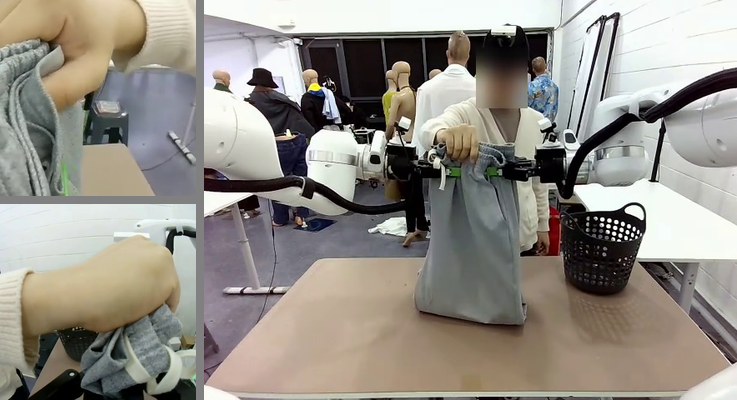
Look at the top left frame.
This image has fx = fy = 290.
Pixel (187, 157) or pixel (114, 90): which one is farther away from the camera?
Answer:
pixel (114, 90)
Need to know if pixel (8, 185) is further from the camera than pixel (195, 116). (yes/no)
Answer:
no
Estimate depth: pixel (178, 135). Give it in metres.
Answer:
about 2.79 m
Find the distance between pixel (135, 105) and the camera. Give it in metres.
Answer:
about 3.34 m
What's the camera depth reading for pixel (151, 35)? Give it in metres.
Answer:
about 0.22 m
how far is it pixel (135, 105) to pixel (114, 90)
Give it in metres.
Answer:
about 0.46 m
